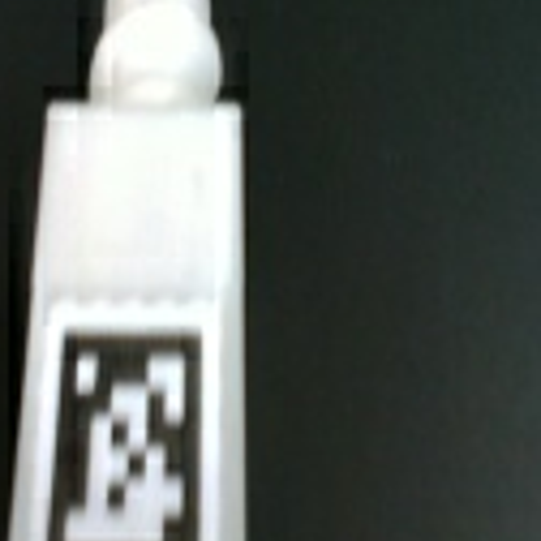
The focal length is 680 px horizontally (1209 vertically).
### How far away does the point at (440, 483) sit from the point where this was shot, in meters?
0.123 m

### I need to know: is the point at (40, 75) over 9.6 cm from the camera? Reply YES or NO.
YES

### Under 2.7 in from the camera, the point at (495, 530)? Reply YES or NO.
NO

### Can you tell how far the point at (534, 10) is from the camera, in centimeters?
15.9 cm

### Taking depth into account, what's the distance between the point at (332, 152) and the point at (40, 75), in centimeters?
6.3 cm

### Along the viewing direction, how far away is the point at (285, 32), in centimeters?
15.2 cm

